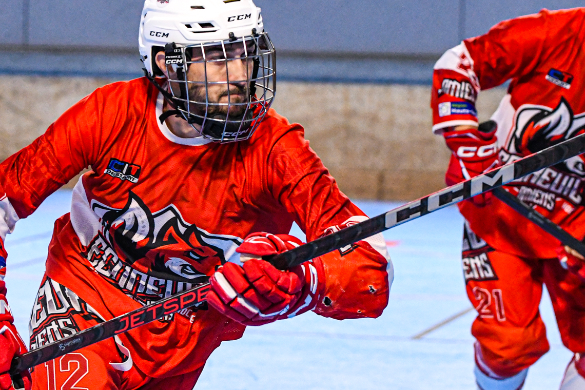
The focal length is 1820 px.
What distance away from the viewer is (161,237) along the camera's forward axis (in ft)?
15.4

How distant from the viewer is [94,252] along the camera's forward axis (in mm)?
4902

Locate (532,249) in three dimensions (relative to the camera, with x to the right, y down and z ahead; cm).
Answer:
(86, 20, 650)

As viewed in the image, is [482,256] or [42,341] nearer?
[42,341]

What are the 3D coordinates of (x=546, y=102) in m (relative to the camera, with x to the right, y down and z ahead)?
(0.90, -0.33, 6.46)

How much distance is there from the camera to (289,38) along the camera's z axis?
62.6 ft

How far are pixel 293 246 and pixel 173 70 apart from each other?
0.71 meters

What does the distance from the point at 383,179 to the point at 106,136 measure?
14.0 metres

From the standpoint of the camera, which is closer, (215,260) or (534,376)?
(215,260)

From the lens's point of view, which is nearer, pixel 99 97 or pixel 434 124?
pixel 99 97

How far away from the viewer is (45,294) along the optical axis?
4.92m

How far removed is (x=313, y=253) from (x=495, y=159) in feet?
7.83

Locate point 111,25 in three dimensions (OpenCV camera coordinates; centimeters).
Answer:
(-193, -180, 1926)

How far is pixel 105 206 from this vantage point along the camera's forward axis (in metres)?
4.73

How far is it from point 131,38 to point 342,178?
2744mm

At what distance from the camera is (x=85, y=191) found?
4.82 metres

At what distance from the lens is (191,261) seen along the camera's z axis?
476cm

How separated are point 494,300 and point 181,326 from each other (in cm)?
190

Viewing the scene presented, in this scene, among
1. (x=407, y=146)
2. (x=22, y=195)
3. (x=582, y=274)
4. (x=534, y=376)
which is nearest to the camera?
(x=22, y=195)

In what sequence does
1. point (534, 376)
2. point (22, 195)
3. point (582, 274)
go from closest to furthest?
point (22, 195) < point (582, 274) < point (534, 376)

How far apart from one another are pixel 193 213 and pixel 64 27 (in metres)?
15.0

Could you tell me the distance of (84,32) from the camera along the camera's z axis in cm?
1932

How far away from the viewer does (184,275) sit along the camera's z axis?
482cm
